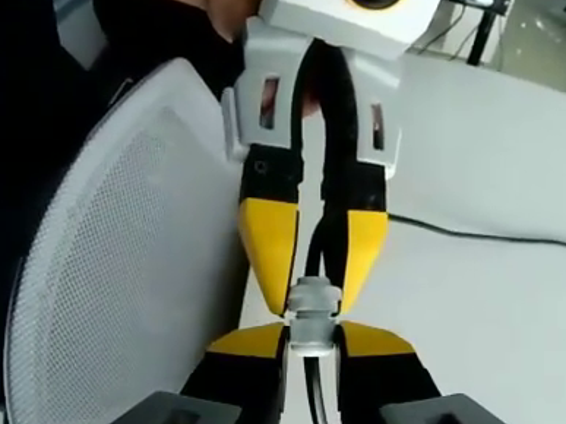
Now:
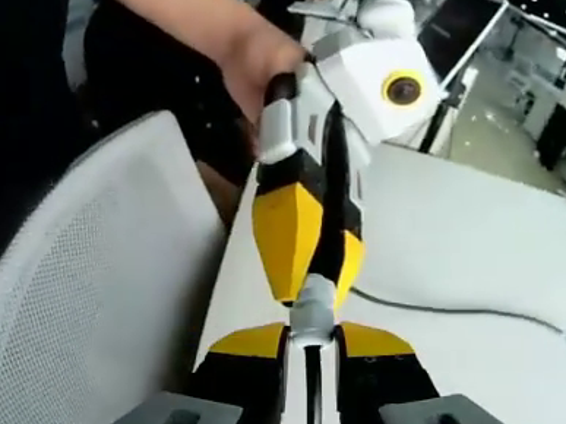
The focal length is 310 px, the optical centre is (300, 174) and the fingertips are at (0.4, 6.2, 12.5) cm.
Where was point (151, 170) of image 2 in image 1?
[173, 119]
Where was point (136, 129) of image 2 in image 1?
[148, 84]
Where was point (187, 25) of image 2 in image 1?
out of view
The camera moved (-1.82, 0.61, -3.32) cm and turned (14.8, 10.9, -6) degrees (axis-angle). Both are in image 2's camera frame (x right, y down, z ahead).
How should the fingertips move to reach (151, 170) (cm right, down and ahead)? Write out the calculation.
In image 1: (173, 119)
Lens distortion: too large to triangulate
Depth: about 30.4 cm
Right of the camera: about -15.9 cm
Down from the camera: about -0.4 cm
Offset = (right, down, depth) - fingertips = (-15.9, -0.4, 30.4) - (0.4, 6.2, 12.5) = (-16.3, -6.6, 17.9) cm
Between the fingers? no
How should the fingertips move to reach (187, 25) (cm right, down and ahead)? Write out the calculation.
In image 1: out of view, so can't triangulate
Depth: about 22.8 cm
Right of the camera: about -9.5 cm
Down from the camera: about -12.6 cm
Offset = (right, down, depth) - fingertips = (-9.5, -12.6, 22.8) - (0.4, 6.2, 12.5) = (-9.9, -18.8, 10.3) cm
Between the fingers? no
